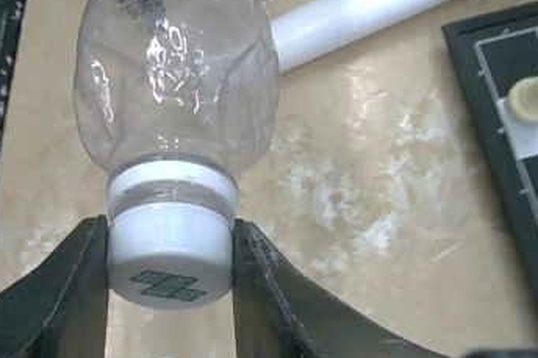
Operator: For the white cap at (171, 246) to be deleted by the crop, which half of the frame should be trimmed off, left or right?
Robot: left
Operator: Would it be wrong to say the white cap at (171, 246) is in the left half of the picture?
Robot: no
Operator: In standard image coordinates, where y grows downward, which of the bottle at (177, 74) or the white cap at (171, 246) has the larger y value?
Robot: the white cap
